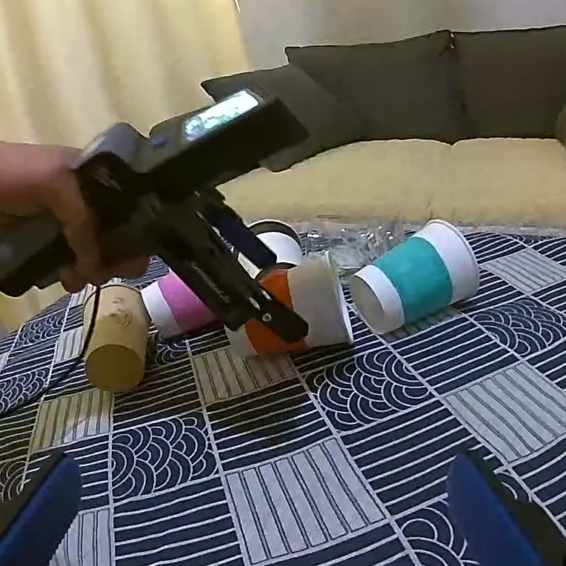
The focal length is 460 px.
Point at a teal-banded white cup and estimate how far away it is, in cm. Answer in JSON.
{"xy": [433, 270], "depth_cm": 33.0}
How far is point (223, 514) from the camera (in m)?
0.241
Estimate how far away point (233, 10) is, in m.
1.453
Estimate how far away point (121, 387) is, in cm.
37.0
